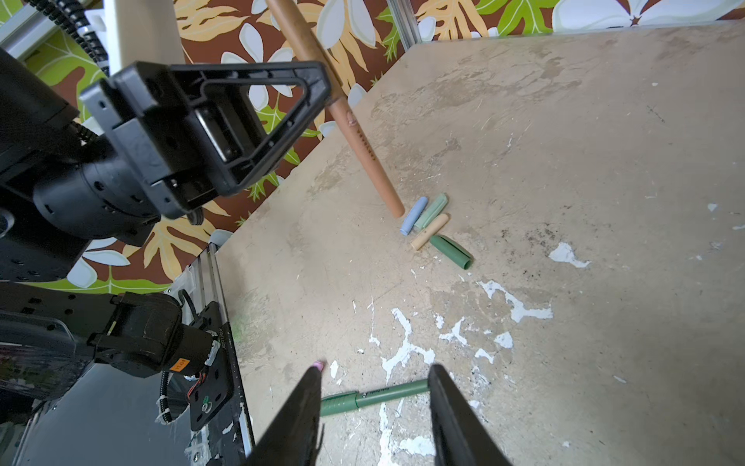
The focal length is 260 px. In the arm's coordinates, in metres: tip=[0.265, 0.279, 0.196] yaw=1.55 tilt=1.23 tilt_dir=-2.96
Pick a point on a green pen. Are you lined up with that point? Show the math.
Green pen: at (353, 400)
Spot straight below the gripper: (474, 431)
Gap right in the picture ≈ -0.113 m
Gap up in the picture ≈ 0.029 m
Picture right, in the arm's axes = (cos(yaw), sin(yaw)) = (cos(1.55), sin(1.55)) = (0.021, 1.000)
Picture up, in the arm's axes = (-sin(yaw), cos(yaw)) = (-1.000, 0.021)
Move = gap right × picture right + gap up × picture up = -0.113 × (0.021, 1.000) + 0.029 × (-1.000, 0.021) = (-0.031, -0.112) m
Target = tip + move = (0.265, 0.279) + (-0.031, -0.112) = (0.234, 0.167) m
Length of the move = √((-0.031)² + (-0.112)²) = 0.116 m
Lined up (within 0.02 m)? 0.116 ≥ 0.02, so no
